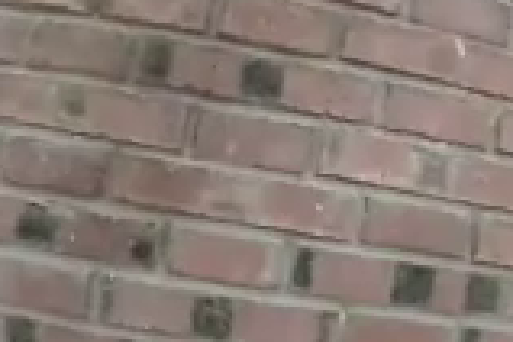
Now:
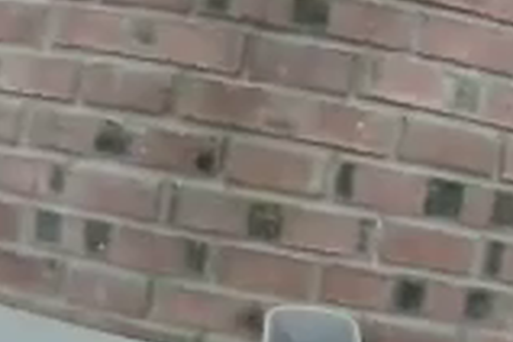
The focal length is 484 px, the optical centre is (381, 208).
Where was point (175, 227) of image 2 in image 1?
[109, 325]
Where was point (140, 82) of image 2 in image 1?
[68, 158]
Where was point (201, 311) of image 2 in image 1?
out of view
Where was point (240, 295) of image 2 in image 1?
out of view
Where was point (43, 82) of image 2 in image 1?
out of view
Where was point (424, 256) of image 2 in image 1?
out of view
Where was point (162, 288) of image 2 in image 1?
out of view
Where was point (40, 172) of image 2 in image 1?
out of view
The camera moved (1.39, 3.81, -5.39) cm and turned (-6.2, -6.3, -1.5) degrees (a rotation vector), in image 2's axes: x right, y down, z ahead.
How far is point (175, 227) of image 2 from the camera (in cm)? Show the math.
Match in image 1: (109, 325)
Lens distortion: too large to triangulate
Depth ~ 52.7 cm
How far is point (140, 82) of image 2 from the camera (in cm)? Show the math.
Match in image 1: (68, 158)
Lens distortion: too large to triangulate
Depth ~ 50.1 cm
